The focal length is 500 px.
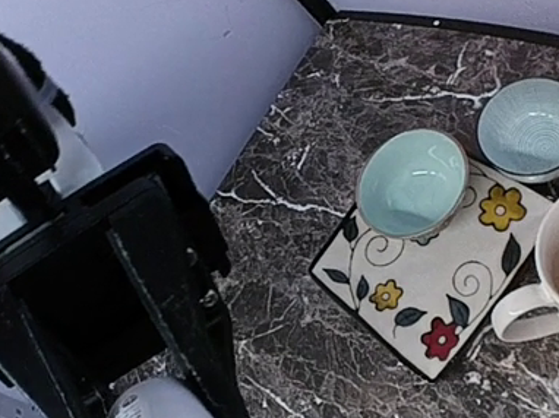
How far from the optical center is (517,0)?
0.54 metres

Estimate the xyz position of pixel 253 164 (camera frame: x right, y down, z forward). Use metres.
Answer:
(-0.038, -0.067, 0.752)

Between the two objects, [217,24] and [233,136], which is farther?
[233,136]

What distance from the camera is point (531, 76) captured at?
0.52m

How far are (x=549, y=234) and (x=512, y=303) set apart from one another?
5.3 centimetres

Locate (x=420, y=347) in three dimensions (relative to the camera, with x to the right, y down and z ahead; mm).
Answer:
(136, 127, 450)

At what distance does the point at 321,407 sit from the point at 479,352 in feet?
0.57

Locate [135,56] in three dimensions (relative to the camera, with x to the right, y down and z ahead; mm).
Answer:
(-204, -226, 689)

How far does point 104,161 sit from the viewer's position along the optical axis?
0.70 meters

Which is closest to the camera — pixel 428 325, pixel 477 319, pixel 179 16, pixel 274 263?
pixel 477 319

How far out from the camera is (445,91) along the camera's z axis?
1.930ft

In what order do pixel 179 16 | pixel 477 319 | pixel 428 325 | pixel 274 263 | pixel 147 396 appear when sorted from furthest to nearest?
pixel 179 16 → pixel 274 263 → pixel 428 325 → pixel 477 319 → pixel 147 396

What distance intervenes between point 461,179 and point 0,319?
1.338ft

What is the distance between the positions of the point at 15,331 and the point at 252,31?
0.73 metres

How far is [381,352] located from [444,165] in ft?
0.65

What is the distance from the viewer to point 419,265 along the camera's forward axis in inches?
19.59

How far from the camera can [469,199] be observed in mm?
494

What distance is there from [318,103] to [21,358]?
25.25 inches

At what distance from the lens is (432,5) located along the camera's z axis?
0.66 meters

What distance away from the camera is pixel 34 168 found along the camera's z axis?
0.14 metres

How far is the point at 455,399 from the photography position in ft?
1.37

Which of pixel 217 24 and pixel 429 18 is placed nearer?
pixel 429 18

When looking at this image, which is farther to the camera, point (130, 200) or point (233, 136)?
point (233, 136)
